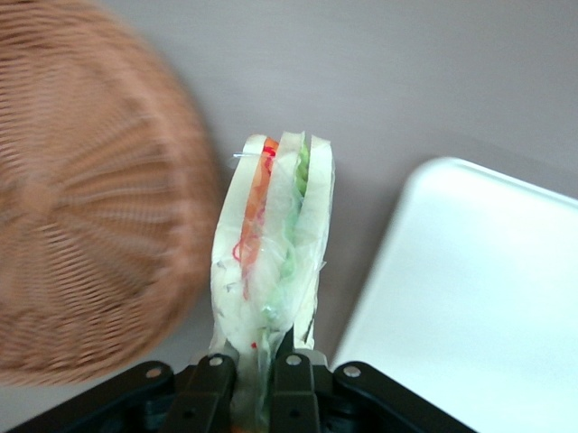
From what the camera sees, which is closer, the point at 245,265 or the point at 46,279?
the point at 245,265

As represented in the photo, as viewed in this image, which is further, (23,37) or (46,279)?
(46,279)

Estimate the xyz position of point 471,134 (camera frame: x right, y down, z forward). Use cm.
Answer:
(14.4, -6.9, 27.8)

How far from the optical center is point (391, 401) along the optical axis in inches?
3.73

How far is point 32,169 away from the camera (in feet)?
0.900

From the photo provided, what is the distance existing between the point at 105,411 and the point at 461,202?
0.280 meters

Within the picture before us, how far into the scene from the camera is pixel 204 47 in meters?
0.262

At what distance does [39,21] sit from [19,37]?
1.13 inches

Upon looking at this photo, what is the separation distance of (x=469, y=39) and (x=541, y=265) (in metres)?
0.198

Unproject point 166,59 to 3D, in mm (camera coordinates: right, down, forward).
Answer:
(-95, -122, 264)

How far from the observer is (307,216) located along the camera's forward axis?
5.70 inches

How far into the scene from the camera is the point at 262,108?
27.3 centimetres

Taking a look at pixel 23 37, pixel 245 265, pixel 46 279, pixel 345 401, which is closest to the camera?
pixel 345 401

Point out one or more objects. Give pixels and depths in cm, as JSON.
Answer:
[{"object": "basket", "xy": [81, 208], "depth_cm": 28.1}, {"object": "sandwich", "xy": [271, 270], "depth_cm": 13.1}]

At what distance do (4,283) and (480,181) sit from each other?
407mm

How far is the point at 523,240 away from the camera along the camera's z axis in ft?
0.970

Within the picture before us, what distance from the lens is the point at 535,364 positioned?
0.323 m

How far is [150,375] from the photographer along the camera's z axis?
10.6 centimetres
